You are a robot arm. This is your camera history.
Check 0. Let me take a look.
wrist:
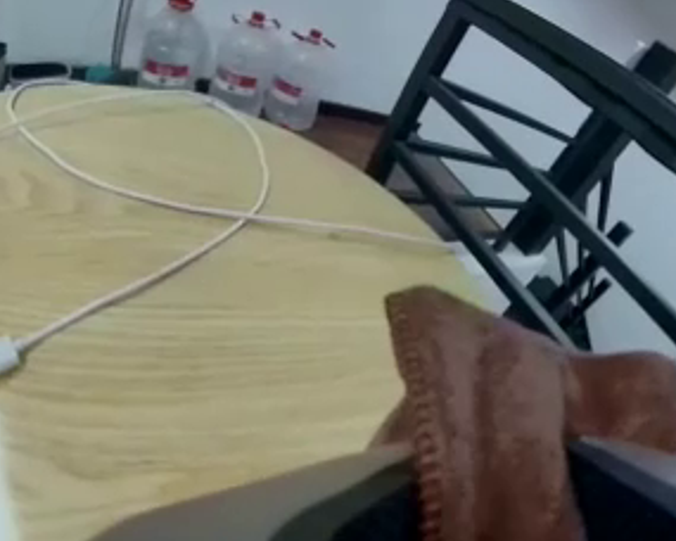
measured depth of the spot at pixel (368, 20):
1484 mm.
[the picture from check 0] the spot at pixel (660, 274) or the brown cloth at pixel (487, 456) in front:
The brown cloth at pixel (487, 456).
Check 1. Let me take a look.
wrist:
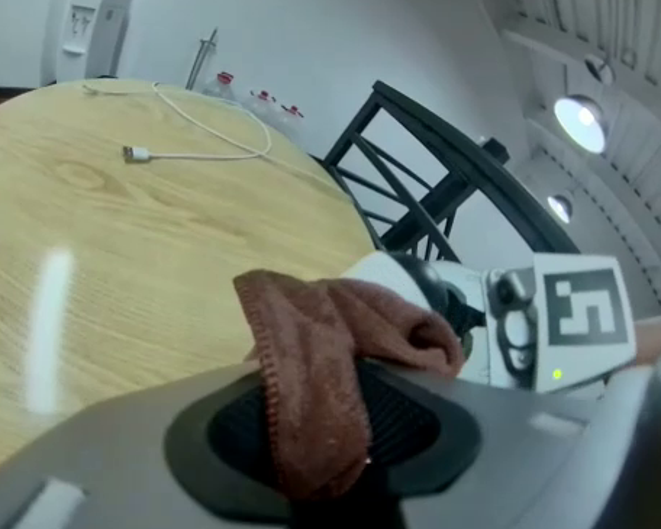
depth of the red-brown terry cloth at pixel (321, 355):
97 mm.
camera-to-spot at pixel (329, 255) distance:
252 mm.
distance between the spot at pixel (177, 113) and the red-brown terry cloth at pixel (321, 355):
369 mm.
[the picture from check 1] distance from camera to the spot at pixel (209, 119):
275 mm.
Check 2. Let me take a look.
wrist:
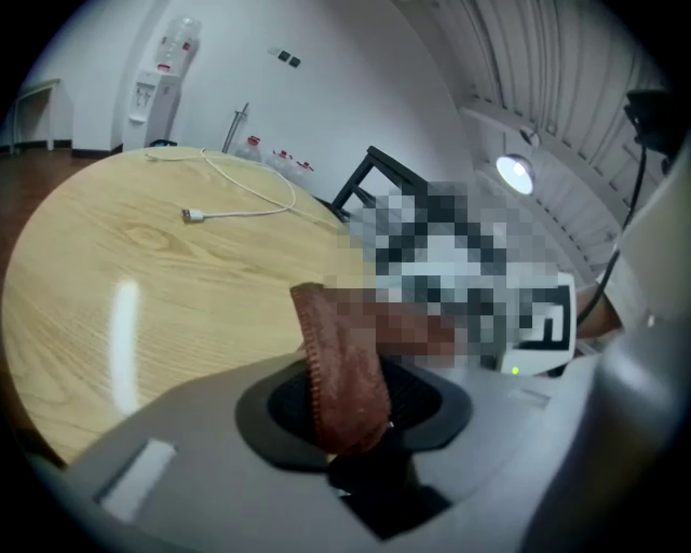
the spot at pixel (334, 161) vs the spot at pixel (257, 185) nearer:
The spot at pixel (257, 185).
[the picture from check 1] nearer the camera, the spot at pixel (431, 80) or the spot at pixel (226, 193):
The spot at pixel (226, 193).
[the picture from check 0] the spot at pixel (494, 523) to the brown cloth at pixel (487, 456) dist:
19 mm.
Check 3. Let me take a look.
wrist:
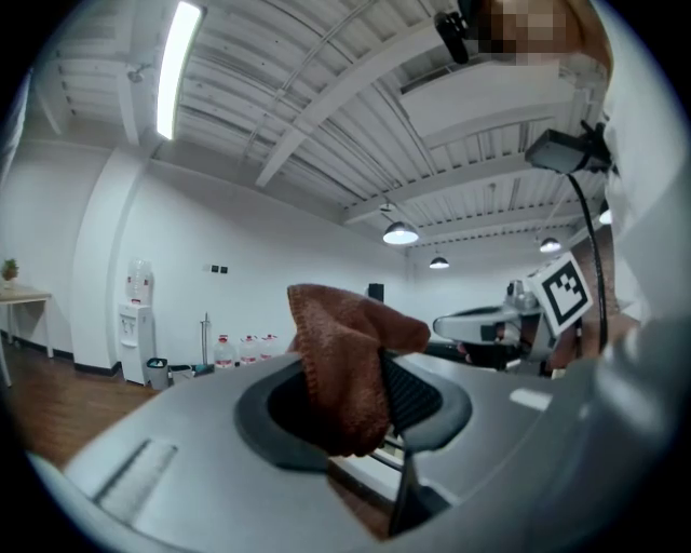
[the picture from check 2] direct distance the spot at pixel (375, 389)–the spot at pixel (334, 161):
1950 mm.
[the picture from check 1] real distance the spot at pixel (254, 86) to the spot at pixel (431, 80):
1489 mm.
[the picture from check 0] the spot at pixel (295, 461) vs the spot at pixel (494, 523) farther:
The spot at pixel (295, 461).
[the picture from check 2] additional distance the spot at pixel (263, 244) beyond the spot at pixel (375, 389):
117 mm.
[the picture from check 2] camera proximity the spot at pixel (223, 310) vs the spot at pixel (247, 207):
The spot at pixel (223, 310).
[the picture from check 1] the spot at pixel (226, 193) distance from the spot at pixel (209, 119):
191 mm.
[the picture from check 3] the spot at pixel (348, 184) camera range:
1958 mm.
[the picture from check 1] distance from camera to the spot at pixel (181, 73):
955 mm.
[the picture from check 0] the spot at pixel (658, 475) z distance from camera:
53 mm.
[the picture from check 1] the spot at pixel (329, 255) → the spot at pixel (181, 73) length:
1761 mm.
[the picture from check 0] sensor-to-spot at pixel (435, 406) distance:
88 mm.
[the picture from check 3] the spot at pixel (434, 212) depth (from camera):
2378 mm.
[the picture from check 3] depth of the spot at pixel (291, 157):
1523 mm.
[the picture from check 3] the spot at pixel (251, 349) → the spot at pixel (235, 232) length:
1363 mm.
